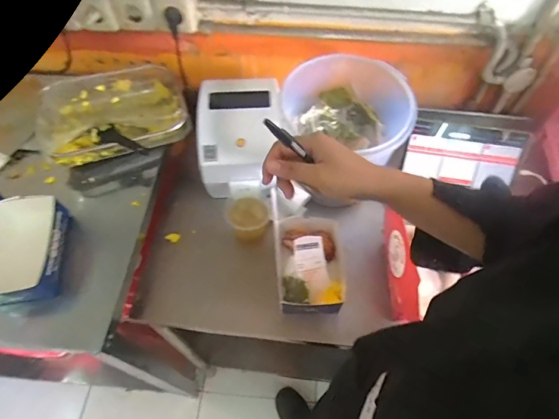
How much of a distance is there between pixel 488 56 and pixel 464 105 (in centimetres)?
12.6

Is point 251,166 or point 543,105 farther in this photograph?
point 543,105

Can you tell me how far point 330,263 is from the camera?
774 mm

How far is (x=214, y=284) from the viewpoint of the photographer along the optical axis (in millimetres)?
814

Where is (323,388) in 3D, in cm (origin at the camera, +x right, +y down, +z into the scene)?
(15.5, 63.2, 132.6)

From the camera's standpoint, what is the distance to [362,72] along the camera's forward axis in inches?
29.76

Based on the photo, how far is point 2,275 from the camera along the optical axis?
700 millimetres

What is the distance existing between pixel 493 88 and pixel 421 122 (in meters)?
0.21

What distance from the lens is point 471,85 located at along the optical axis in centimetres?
85.2

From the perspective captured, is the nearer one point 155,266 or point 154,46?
point 155,266

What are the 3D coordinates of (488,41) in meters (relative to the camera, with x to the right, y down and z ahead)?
(0.425, -0.342, 0.767)

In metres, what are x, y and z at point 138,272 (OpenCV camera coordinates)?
(-0.293, 0.132, 0.782)

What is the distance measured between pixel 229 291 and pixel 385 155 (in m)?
0.43

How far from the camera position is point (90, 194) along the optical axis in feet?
2.72

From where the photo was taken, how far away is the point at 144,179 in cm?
85.0

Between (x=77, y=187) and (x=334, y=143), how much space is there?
0.65 metres

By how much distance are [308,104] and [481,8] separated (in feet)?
1.24

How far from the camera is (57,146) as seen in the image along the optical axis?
29.18 inches

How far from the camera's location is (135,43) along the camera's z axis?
87.2 cm

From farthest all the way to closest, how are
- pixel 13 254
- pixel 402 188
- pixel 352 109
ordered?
pixel 352 109, pixel 13 254, pixel 402 188

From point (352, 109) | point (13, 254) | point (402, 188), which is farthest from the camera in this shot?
point (352, 109)

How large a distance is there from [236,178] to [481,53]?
1.888ft

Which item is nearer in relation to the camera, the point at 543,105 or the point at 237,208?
the point at 237,208
